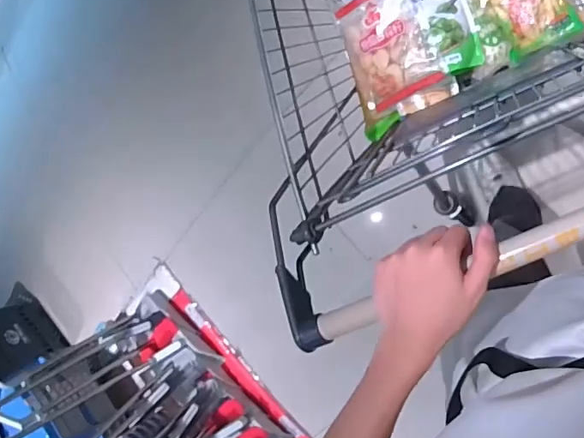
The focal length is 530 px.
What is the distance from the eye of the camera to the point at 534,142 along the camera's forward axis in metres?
1.218

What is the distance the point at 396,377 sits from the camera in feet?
1.402

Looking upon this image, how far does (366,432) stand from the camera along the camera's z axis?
429mm

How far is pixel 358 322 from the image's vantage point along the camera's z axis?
1.628 feet

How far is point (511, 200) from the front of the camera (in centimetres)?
113.8

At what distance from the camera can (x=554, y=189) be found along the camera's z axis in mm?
1294

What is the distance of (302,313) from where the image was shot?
53.8 cm

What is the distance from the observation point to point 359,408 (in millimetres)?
439

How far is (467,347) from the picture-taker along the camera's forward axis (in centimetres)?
52.5
